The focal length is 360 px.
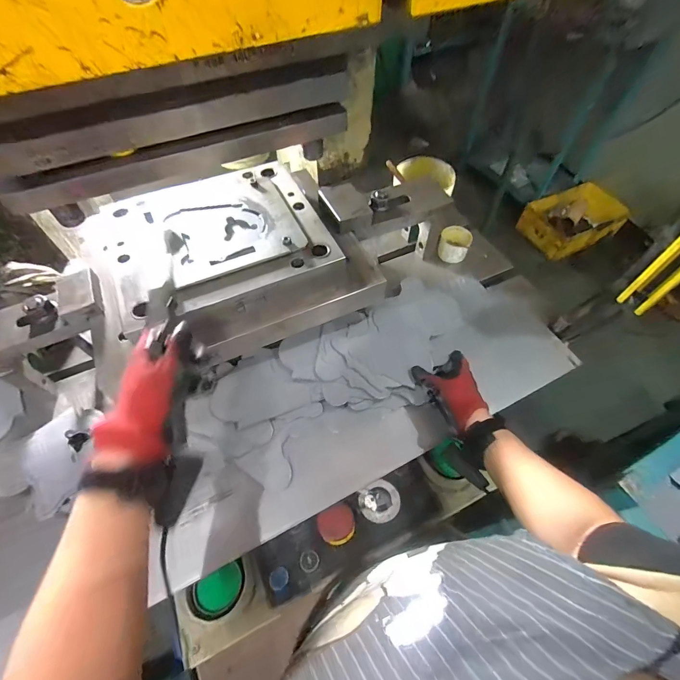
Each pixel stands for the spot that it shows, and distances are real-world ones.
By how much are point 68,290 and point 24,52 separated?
0.45 metres

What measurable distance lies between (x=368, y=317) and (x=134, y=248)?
396 millimetres

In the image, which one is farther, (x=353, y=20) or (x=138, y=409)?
(x=138, y=409)

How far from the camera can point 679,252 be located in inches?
22.58

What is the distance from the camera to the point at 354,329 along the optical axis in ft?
2.12

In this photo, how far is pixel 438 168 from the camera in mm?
803

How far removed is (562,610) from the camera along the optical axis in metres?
0.21

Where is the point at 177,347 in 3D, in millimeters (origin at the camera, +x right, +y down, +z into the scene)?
(-166, 8, 368)

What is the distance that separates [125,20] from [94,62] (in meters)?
0.03

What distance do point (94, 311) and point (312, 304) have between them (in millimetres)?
320

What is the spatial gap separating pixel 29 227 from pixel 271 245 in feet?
1.83

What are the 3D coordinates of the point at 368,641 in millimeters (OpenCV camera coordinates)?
(19, 203, 243)

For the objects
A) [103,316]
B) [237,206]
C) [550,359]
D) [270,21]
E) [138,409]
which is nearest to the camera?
[270,21]

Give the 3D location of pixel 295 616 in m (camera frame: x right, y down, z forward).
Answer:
(-0.064, 0.390, 0.509)

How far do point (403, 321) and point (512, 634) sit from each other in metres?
0.51

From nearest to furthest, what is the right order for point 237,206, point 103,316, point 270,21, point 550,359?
point 270,21
point 103,316
point 237,206
point 550,359

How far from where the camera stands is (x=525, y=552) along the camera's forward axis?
25.9 cm

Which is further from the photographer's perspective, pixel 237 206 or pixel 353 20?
pixel 237 206

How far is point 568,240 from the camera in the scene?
1.95 metres

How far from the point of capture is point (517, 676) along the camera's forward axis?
190 mm

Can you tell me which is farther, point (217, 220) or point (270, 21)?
point (217, 220)

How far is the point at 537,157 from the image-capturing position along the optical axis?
6.413ft

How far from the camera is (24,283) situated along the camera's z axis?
24.91 inches
